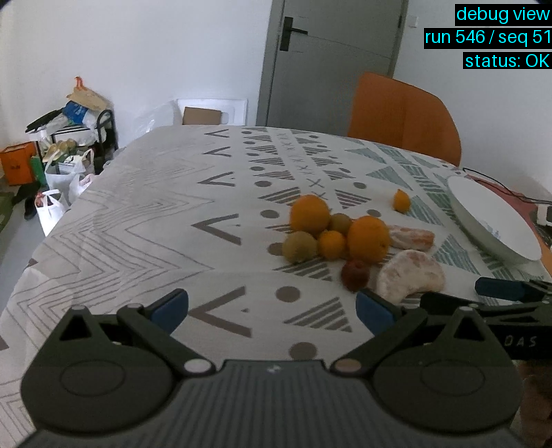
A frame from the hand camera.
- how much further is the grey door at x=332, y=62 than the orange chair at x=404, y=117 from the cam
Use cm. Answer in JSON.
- {"estimate_cm": 63.4}
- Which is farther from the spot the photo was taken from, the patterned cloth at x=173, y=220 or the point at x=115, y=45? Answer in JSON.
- {"estimate": "point at x=115, y=45"}
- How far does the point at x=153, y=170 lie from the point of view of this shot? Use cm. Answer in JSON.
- {"estimate_cm": 30.1}
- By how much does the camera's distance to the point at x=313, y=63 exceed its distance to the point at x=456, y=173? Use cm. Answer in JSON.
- {"estimate_cm": 89.3}
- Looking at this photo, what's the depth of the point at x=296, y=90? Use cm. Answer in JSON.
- {"estimate_cm": 147.8}
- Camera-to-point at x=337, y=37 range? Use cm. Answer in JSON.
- {"estimate_cm": 124.9}
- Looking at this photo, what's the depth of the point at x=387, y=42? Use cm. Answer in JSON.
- {"estimate_cm": 126.4}
